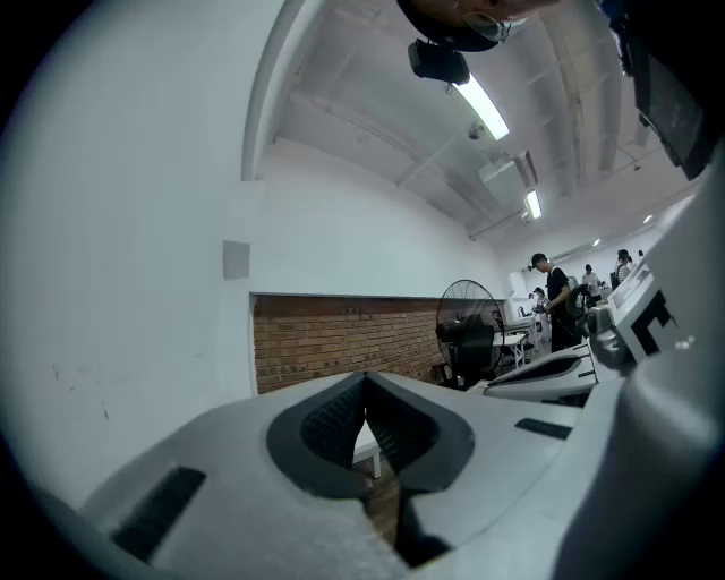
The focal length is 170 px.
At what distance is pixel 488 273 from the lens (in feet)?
11.952

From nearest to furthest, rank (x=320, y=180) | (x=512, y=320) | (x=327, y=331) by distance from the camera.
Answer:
1. (x=327, y=331)
2. (x=320, y=180)
3. (x=512, y=320)

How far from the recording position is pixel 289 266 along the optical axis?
115.6cm

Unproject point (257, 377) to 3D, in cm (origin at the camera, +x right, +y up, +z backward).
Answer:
(-69.9, -60.4, -95.7)

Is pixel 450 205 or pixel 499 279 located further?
pixel 499 279

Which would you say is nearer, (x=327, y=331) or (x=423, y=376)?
(x=327, y=331)

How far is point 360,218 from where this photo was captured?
5.579ft

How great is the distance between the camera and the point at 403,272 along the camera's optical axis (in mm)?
1803

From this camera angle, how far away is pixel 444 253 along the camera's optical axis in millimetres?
2504

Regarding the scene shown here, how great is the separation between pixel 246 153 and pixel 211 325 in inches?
40.35

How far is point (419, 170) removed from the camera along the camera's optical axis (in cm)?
214.9

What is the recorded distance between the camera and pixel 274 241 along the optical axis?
1139mm

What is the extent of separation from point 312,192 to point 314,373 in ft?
5.167

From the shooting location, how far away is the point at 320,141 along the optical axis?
162.3cm

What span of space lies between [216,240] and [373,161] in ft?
7.103

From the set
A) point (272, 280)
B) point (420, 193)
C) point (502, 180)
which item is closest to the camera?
point (272, 280)

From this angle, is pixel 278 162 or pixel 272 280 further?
pixel 278 162

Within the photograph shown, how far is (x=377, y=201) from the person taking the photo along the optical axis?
197.2 cm

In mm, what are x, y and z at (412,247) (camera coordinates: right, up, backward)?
(626, 499, -2049)

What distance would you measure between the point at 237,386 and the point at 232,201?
109.5 cm

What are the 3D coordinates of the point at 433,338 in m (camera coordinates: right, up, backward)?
(0.870, -0.625, -1.969)

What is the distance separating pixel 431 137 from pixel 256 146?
209.0 cm

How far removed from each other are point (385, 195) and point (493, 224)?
3.102 metres
